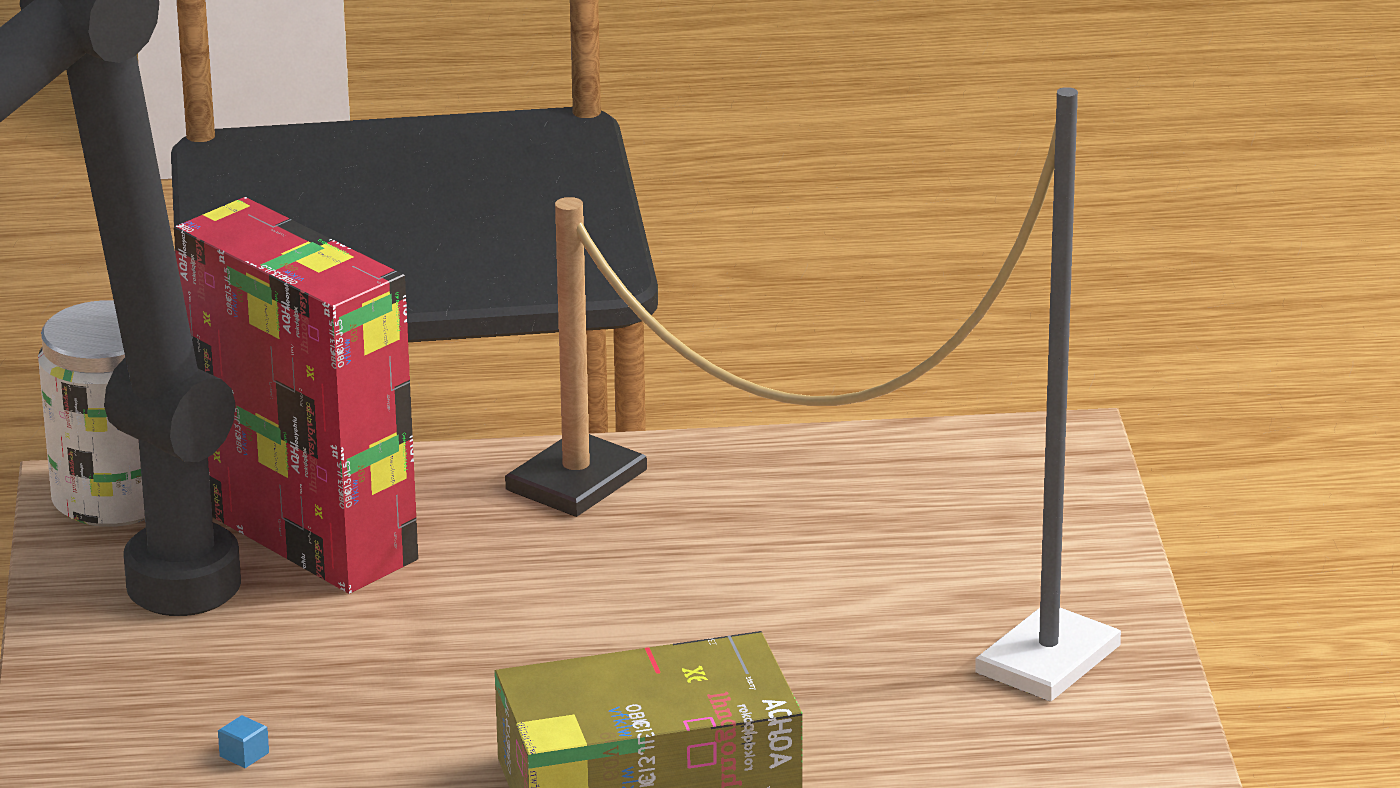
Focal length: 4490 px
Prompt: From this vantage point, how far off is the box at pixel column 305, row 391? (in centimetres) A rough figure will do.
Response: about 297 centimetres

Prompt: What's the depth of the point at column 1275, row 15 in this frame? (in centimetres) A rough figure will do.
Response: about 572 centimetres

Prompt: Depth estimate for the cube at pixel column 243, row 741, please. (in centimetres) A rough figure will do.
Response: about 283 centimetres

